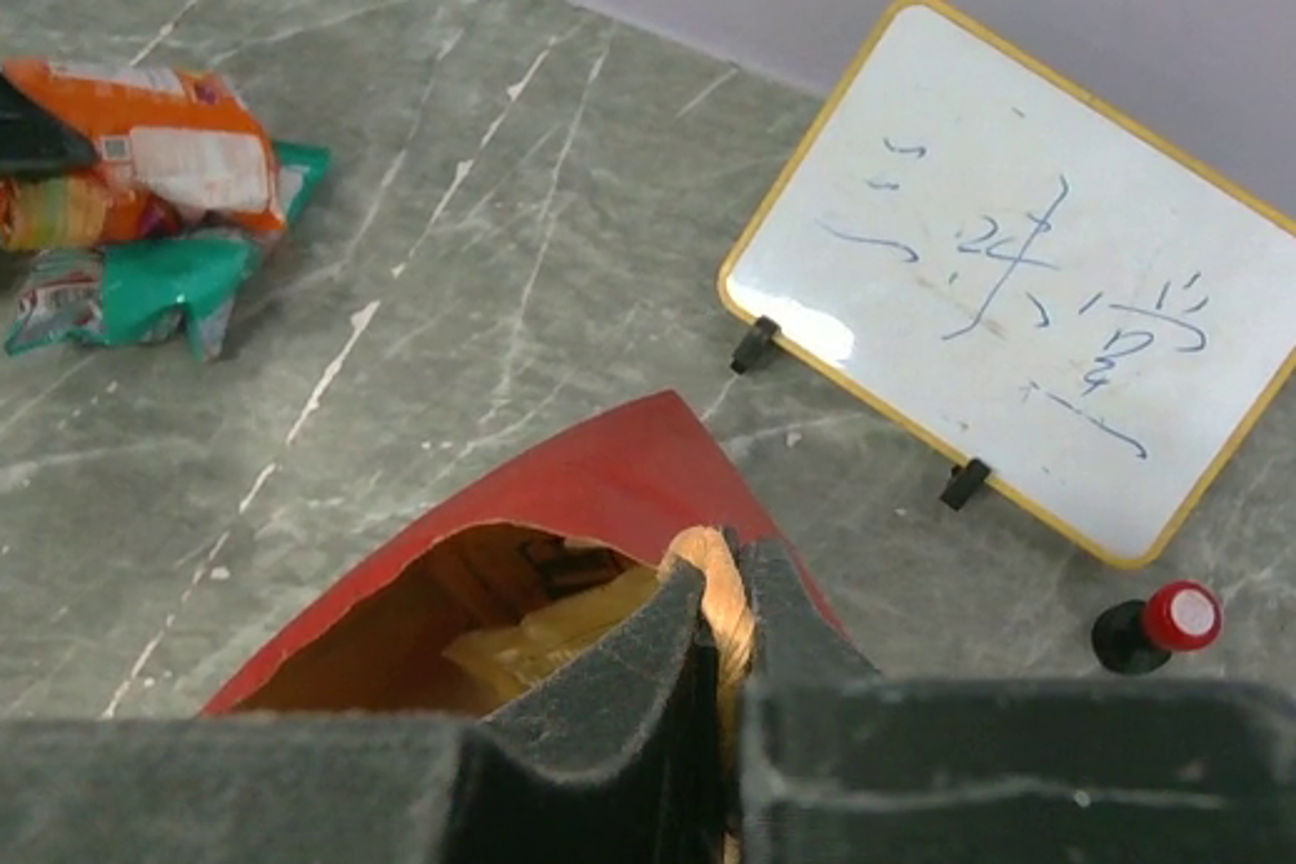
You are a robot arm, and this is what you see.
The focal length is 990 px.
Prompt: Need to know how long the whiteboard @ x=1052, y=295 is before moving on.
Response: 298 millimeters.

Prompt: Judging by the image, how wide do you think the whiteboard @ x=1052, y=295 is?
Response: 209 millimeters.

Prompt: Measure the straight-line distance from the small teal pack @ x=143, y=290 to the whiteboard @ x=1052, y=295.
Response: 488 millimeters.

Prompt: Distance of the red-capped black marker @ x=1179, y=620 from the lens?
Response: 493 millimeters.

